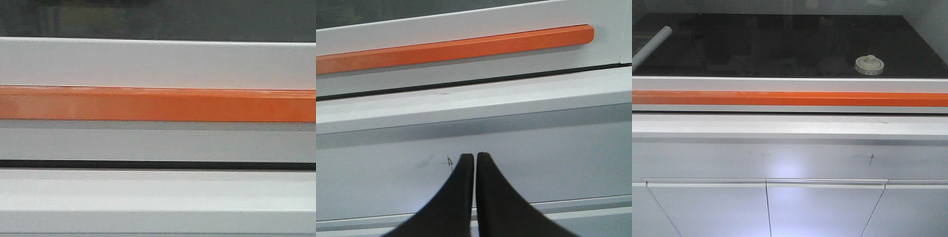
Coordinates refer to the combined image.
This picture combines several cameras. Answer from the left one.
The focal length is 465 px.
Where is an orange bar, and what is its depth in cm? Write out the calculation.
Location: (237, 105)
Opposite edges: (235, 121), (235, 89)
Apparent span = 121 - 89 = 32 px
True span ≈ 2.5 cm
Depth = focal length · true span / apparent span = 465 · 2.5 / 32 = 36.3 cm
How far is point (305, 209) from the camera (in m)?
0.348
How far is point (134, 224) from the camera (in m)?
0.348
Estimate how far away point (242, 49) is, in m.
0.363
